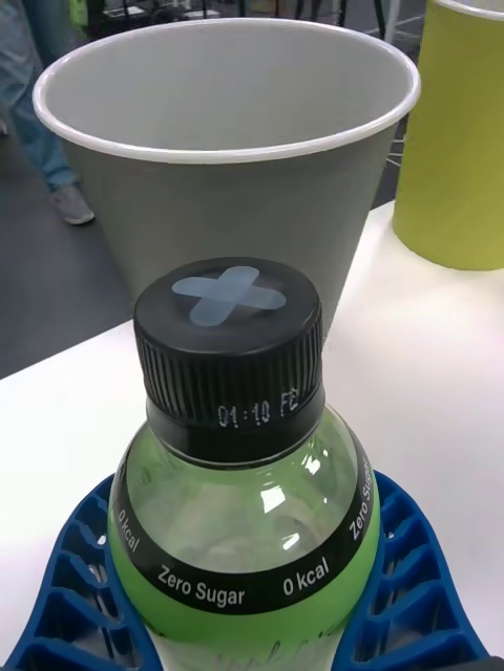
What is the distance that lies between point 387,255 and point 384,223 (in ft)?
0.205

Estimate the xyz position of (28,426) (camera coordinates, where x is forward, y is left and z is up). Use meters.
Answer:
(0.344, 0.186, -0.074)

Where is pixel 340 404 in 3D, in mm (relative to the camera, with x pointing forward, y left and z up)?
(349, -76, -56)

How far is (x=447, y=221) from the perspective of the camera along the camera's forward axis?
42.4 cm

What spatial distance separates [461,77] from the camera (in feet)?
1.078

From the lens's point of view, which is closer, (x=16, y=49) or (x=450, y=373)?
(x=450, y=373)

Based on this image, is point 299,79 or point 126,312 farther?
point 126,312

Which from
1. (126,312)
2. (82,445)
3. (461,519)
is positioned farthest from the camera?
(126,312)

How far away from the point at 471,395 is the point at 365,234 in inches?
9.33

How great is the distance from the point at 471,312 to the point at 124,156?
371 millimetres

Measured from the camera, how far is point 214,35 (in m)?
0.297

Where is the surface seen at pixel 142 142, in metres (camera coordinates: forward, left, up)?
(0.315, 0.083, 0.151)

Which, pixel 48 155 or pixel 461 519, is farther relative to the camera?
pixel 48 155

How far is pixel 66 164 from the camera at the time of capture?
1697 millimetres

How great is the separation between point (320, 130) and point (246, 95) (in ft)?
0.216

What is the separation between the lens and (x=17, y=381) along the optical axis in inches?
14.68

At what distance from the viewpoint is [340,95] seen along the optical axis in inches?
11.43

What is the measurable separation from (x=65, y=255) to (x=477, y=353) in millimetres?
1596

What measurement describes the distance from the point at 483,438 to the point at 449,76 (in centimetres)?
29.7

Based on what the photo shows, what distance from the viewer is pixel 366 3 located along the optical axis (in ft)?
9.120

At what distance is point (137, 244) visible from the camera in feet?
0.747

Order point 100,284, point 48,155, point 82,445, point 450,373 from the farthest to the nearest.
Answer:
point 48,155 > point 100,284 > point 450,373 > point 82,445

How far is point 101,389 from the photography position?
365mm
